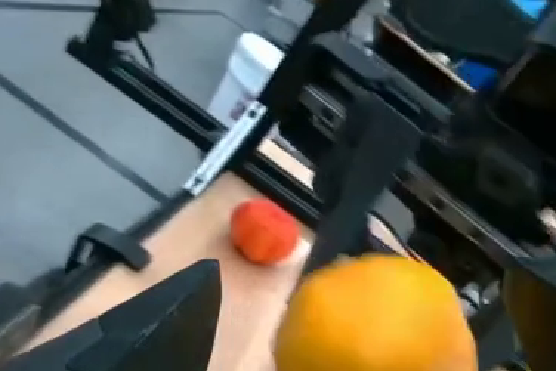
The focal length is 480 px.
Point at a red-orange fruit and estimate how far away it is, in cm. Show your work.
Position in the image: (266, 234)
Edges: (238, 206), (288, 257)
Span in pixels = √((288 − 238)² + (257 − 206)²) = 71 px
Physical span ≈ 7.8 cm
Depth = focal length × physical span / span in pixels = 480 × 7.8 / 71 = 52.7 cm
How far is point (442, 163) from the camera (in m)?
0.197
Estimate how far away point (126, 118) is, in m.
2.191
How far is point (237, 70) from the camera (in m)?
2.260
